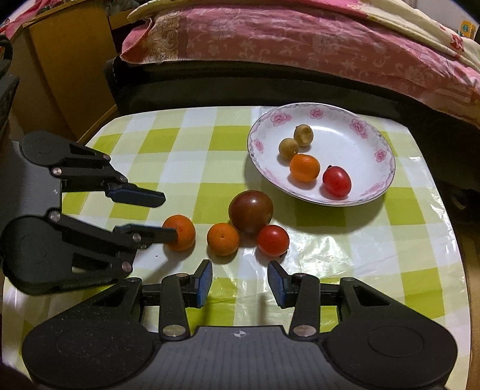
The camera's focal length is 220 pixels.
- To group a napkin with the plate at (345, 141), which side of the photo, right or left, should it be placed on?
= right
- If this photo were rotated a quarter turn clockwise, which part would the plate at (345, 141) end up in, top or bottom?
= bottom
